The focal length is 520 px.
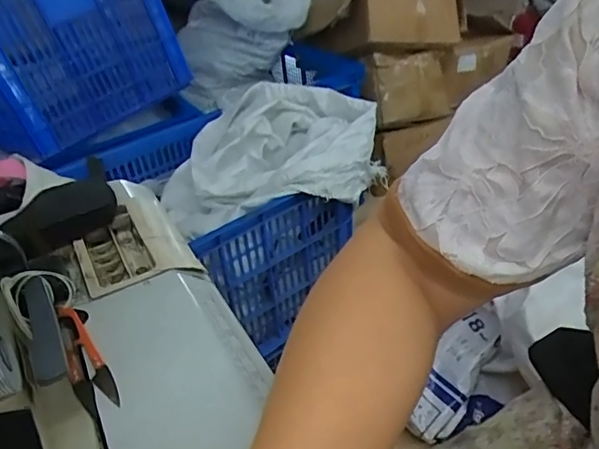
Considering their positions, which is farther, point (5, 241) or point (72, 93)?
point (72, 93)

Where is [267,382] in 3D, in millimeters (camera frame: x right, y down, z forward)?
(-23, 113, 370)

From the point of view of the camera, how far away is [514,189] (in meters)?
0.258

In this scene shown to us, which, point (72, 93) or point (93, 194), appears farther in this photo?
point (72, 93)

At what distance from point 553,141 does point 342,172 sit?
1.958ft

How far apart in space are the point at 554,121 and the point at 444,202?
0.227 ft

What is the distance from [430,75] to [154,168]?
0.993 m

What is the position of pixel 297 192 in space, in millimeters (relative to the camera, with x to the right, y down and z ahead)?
(-3, -50, 805)

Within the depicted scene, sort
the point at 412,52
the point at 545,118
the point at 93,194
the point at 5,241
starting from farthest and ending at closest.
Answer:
the point at 412,52 → the point at 93,194 → the point at 5,241 → the point at 545,118

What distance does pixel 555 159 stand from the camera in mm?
239

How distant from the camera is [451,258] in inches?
10.90

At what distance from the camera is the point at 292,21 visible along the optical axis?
64.83 inches

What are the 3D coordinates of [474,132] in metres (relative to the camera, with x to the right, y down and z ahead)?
(0.095, -0.050, 0.279)

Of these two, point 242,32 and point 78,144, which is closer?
point 78,144

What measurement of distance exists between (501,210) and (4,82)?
107.4cm

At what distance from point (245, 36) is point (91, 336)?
1.462 m

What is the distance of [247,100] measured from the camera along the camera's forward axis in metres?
1.043

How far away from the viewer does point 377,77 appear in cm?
156.7

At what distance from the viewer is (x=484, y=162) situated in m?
0.266

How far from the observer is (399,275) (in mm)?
299

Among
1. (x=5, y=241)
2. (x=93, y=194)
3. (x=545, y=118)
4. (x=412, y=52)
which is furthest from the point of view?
(x=412, y=52)

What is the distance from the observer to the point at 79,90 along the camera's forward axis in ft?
3.775

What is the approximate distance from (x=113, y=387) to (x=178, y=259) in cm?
14.6
